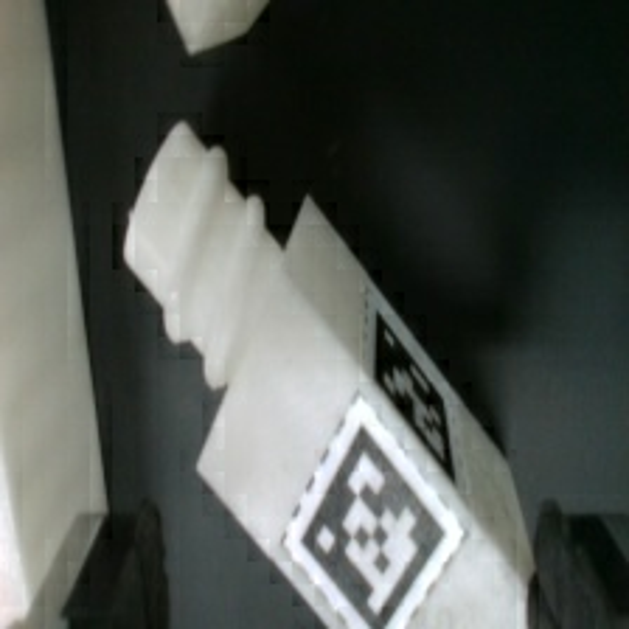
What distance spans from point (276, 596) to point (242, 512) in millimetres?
51

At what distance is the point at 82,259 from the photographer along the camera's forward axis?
4.58 inches

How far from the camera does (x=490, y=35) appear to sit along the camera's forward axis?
0.092m

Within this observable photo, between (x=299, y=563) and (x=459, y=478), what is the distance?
3.2 centimetres

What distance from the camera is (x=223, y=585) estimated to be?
0.132 m

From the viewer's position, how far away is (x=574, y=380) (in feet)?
0.343

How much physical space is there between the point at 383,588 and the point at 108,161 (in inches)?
3.35

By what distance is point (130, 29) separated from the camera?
4.00 inches

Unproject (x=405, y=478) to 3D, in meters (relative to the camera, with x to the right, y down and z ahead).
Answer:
(0.016, 0.017, 0.080)

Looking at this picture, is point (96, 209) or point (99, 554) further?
point (96, 209)

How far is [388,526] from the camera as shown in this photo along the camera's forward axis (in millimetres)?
83

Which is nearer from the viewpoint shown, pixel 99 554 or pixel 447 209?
pixel 99 554

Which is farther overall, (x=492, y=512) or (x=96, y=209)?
(x=96, y=209)

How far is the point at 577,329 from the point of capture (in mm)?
102

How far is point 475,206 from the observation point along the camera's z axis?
0.325ft

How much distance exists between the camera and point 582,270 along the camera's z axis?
0.099 meters

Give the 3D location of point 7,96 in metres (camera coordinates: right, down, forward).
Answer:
(-0.067, -0.026, 0.094)

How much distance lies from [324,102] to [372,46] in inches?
0.48

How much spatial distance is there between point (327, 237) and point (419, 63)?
0.029m

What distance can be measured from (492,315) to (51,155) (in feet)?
0.353

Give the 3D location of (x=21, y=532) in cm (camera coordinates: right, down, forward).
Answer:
(-7.0, 2.9, 10.4)
